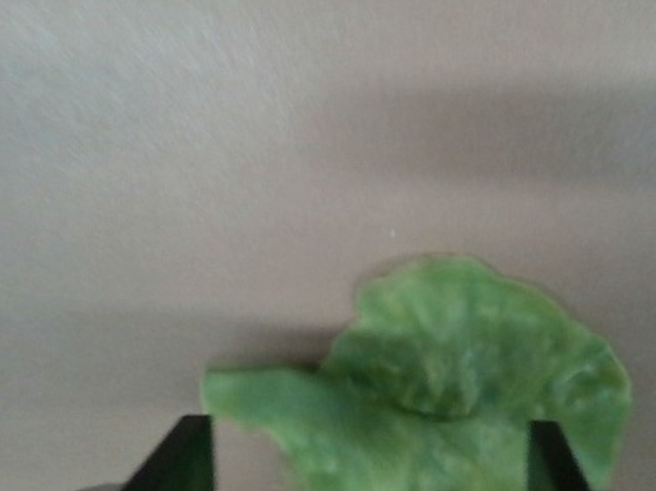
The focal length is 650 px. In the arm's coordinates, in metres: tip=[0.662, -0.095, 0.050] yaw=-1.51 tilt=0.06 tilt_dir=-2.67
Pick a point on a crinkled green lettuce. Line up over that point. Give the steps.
Crinkled green lettuce: pixel (403, 435)
Going straight down, the gripper lands at: (376, 382)
Error right in the picture ≈ 0.008 m
Error up in the picture ≈ -0.018 m
Picture right, in the arm's axes = (cos(yaw), sin(yaw)) = (cos(-1.51), sin(-1.51)) = (0.061, -0.998)
Picture up, in the arm's axes = (-sin(yaw), cos(yaw)) = (0.998, 0.061)
Move = error right * picture right + error up * picture up = 0.008 * (0.061, -0.998) + (-0.018) * (0.998, 0.061) = (-0.017, -0.009) m
Goal = tip + move = (0.662, -0.095) + (-0.017, -0.009) = (0.645, -0.104) m
Distance to move = sqrt((-0.017)^2 + (-0.009)^2) = 0.019 m
Lined up to begin with (within 0.02 m)? 0.019 < 0.02, so yes
